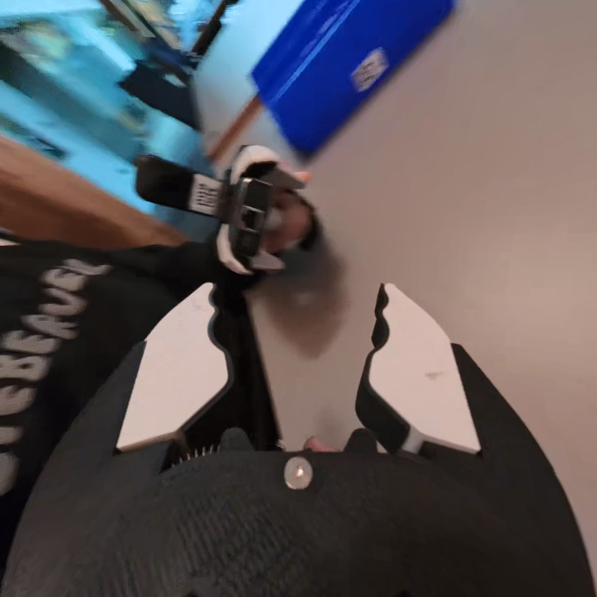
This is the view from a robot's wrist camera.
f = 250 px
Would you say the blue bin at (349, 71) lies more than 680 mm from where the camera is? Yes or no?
No.

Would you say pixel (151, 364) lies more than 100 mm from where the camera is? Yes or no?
No.

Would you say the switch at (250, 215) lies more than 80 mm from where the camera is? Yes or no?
Yes.

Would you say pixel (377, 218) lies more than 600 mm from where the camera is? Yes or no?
No.

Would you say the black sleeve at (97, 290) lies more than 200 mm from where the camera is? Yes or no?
Yes.

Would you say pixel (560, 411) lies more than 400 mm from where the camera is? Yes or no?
No.

